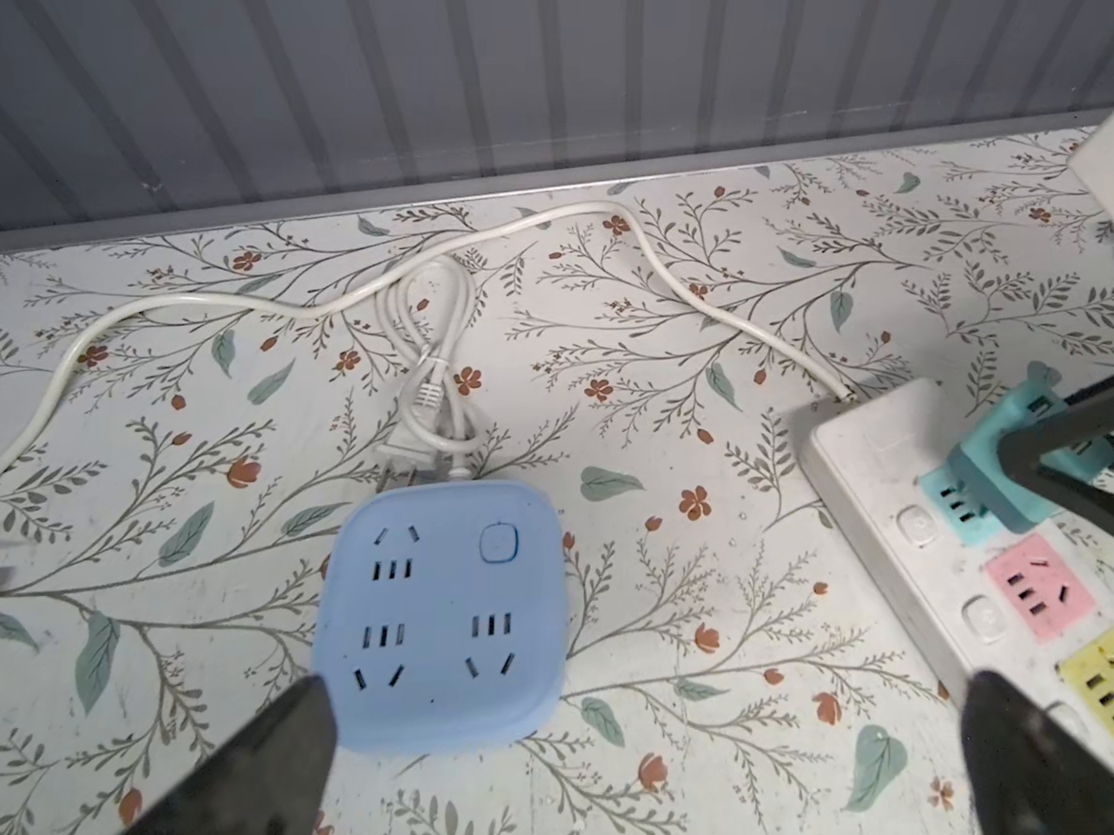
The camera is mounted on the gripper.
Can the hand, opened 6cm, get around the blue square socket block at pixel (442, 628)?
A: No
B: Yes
A
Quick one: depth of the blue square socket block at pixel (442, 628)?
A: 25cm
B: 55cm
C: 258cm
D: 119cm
A
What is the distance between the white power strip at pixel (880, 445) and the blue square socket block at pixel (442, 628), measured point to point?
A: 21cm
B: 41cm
A
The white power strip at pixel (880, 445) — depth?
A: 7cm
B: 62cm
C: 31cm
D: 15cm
C
